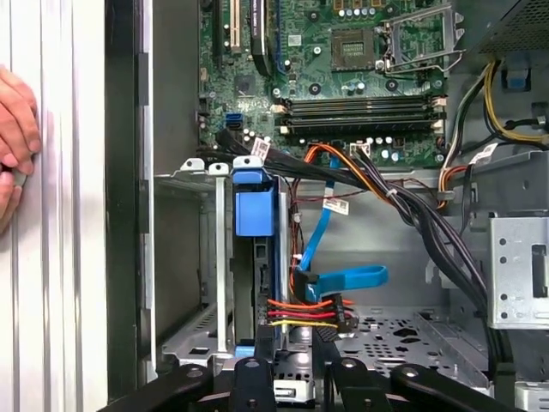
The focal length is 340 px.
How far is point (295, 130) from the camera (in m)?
0.329
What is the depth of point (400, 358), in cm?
24.7
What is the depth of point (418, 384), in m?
0.101
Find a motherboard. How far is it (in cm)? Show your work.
Location: (346, 73)
Edge pixels: (200, 79), (445, 84)
Span in pixels = sqrt((445 - 200)^2 + (84 - 79)^2) = 245 px
Actual span ≈ 24.7 cm
Distance from the camera = focal length * actual span / span in pixels = 340 * 24.7 / 245 = 34.3 cm
